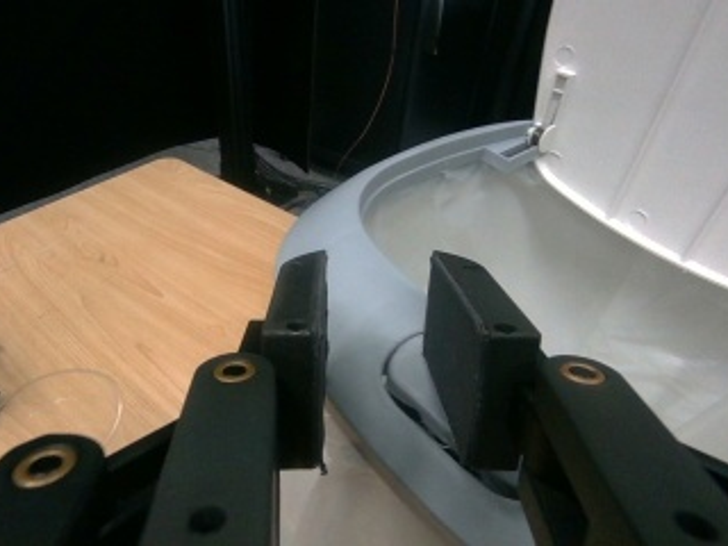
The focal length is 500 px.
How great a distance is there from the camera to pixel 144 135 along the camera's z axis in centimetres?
144.0

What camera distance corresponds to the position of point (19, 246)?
0.50 m

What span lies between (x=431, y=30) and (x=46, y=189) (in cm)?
117.6

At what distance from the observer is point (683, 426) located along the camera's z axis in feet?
0.82

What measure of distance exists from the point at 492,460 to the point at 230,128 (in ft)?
5.18

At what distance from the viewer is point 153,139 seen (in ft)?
4.85

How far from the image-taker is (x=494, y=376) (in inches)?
2.96

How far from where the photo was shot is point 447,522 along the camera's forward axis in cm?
8.0

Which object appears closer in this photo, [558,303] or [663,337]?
[663,337]

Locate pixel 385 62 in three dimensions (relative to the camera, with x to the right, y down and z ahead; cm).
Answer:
(6.2, -61.8, 145.4)

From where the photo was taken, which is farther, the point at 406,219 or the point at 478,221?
the point at 478,221

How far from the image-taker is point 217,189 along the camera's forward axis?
0.63m

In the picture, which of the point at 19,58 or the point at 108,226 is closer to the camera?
the point at 108,226

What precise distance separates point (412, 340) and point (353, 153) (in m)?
1.64

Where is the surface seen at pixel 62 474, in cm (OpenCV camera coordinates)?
(-3.4, 2.3, 5.3)

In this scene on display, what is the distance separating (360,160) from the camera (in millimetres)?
1710

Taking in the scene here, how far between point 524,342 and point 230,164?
163.3 cm
